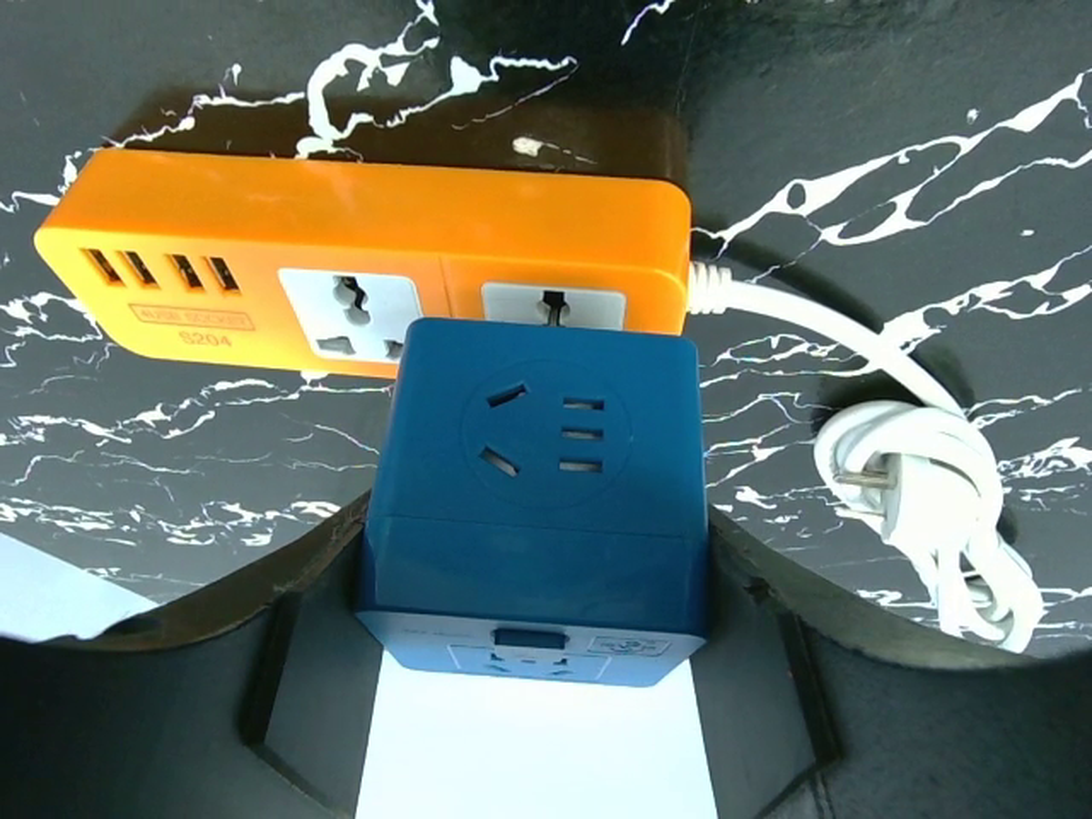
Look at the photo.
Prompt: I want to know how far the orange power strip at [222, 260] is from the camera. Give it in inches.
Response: 6.3 in or so.

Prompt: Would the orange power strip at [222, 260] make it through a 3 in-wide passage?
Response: yes

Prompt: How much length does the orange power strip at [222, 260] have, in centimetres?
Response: Roughly 15.6 cm.

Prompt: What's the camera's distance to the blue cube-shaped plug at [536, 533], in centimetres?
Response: Estimated at 11.2 cm.

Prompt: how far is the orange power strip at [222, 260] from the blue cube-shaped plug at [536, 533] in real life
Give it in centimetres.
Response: That's roughly 10.8 cm.

